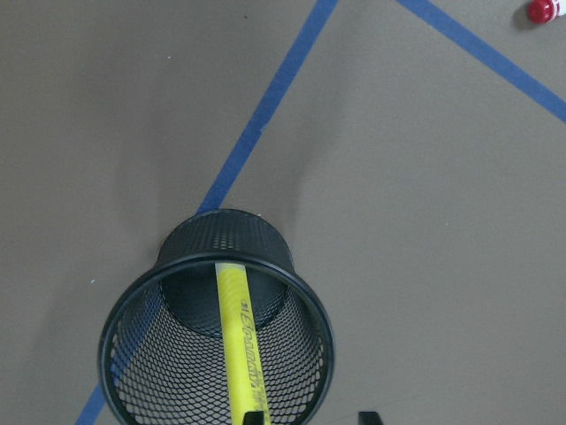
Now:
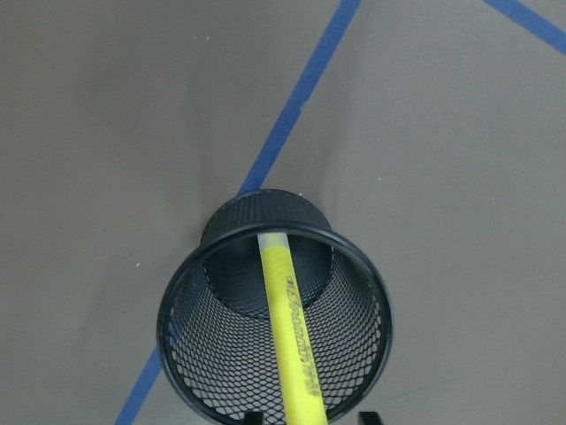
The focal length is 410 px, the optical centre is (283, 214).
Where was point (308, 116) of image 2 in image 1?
[268, 138]
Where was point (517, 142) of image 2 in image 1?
[471, 170]
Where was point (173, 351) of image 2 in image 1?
[116, 377]
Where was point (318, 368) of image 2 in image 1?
[267, 392]
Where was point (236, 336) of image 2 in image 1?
[189, 356]
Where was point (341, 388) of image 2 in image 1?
[286, 414]
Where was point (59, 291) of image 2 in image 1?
[10, 306]
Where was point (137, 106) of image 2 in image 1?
[95, 122]
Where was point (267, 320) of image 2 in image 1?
[222, 339]
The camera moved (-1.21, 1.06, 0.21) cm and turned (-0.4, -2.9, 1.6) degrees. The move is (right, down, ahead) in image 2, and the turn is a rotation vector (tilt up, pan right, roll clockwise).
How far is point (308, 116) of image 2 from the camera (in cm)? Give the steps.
Same point in image 1: (268, 138)
Lens distortion: small
Corrected for the turn = (268, 138) rotated by (0.4, 2.9, -1.6) degrees = (287, 135)
Parallax in x = 287 - 308 = -21 px
Pixels from centre = 287 - 283 = 4 px
Depth = (focal length × move right - pixels from centre × move ahead) / parallax = (410 × (-1.21) - 4 × 0.21) / (-21) = (-496.1 - 0.84) / (-21) = -496.94 / (-21) = 23.7 cm
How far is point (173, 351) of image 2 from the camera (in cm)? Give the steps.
Same point in image 1: (116, 377)
Lens distortion: small
Corrected for the turn = (116, 377) rotated by (0.4, 2.9, -1.6) degrees = (145, 375)
Parallax in x = 145 - 173 = -28 px
Pixels from centre = 145 - 283 = -138 px
Depth = (focal length × move right - pixels from centre × move ahead) / parallax = (410 × (-1.21) - (-138) × 0.21) / (-28) = (-496.1 - (-28.98)) / (-28) = -467.12 / (-28) = 16.7 cm
